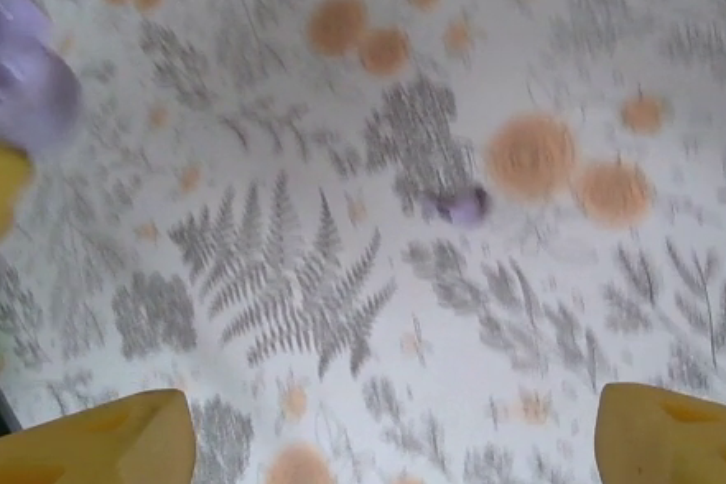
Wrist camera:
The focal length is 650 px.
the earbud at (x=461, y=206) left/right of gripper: right
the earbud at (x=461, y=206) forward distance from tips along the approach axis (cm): 19
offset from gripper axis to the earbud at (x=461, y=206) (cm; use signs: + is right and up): 4, -7
